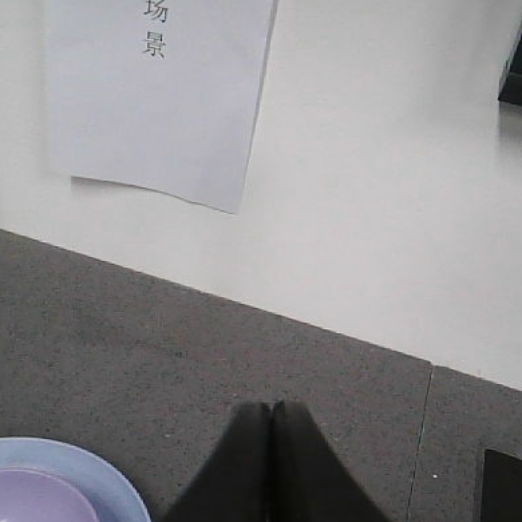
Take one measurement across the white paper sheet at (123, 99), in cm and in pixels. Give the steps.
Physical size ≈ 21.4 cm
Opposite edges: (48, 99), (258, 99)
Apparent size = 258 - 48 = 210 px
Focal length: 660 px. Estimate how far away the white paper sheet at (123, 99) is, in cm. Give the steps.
Distance from the camera = focal length × physical size / apparent size = 660 × 21.4 / 210 = 67.3 cm
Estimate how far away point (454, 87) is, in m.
0.572
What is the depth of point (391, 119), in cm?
60.3
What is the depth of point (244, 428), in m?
0.104
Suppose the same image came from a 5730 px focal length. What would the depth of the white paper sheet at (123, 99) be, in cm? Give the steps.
Distance from the camera = focal length × physical size / apparent size = 5730 × 21.4 / 210 = 583.9 cm
